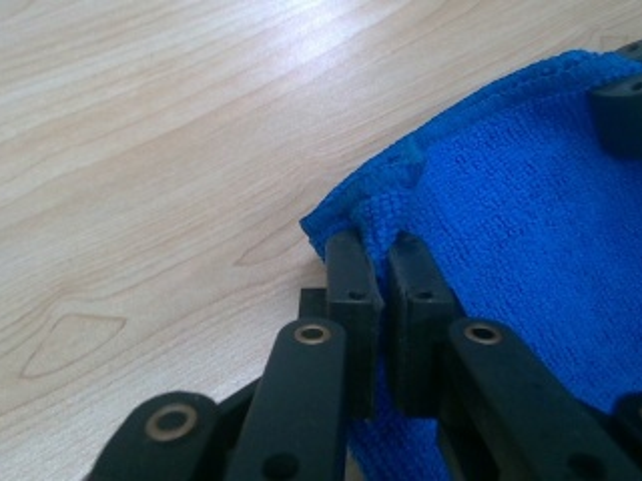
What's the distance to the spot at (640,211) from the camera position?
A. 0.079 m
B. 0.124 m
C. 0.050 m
B
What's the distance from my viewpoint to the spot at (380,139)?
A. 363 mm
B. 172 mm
B
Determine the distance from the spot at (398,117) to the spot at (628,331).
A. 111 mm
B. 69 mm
A
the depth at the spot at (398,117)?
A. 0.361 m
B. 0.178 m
B
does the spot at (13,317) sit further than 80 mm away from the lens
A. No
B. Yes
B
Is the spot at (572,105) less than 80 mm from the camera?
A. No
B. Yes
A
